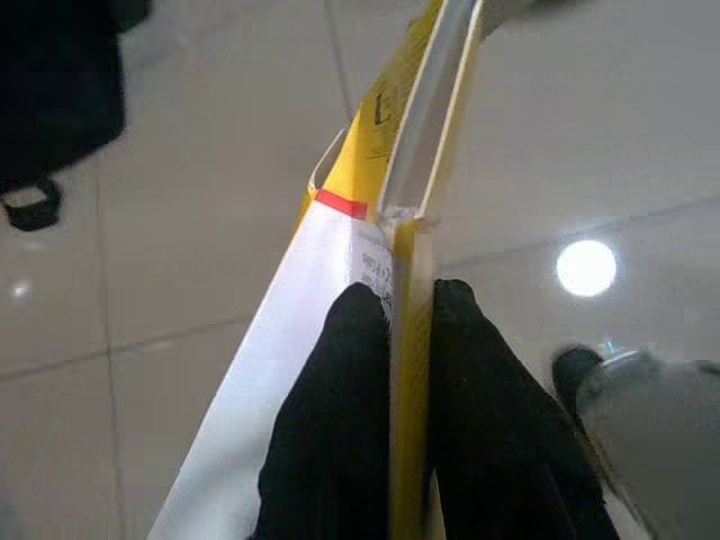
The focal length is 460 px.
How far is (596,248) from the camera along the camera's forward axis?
1.921 ft

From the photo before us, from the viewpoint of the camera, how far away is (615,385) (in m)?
0.278

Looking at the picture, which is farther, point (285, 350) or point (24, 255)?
point (24, 255)

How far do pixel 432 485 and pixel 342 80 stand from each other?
30.14 inches

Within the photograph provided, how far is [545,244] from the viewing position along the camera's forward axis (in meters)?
0.606

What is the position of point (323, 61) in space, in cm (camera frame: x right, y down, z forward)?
(-6.9, -35.5, 77.4)

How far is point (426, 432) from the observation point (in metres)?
0.069

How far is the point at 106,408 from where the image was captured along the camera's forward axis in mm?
833

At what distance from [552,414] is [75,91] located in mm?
991

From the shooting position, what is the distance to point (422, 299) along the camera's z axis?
73 mm

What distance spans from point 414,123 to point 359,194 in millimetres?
59

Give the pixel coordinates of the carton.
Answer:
(371, 224)

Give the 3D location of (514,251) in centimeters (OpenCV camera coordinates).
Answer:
(20.5, -2.3, 61.5)

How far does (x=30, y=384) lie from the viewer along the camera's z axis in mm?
915

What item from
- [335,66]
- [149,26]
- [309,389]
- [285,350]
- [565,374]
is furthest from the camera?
[149,26]

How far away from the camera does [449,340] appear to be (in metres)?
0.070

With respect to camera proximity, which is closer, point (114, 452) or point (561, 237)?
point (561, 237)

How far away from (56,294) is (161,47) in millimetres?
548
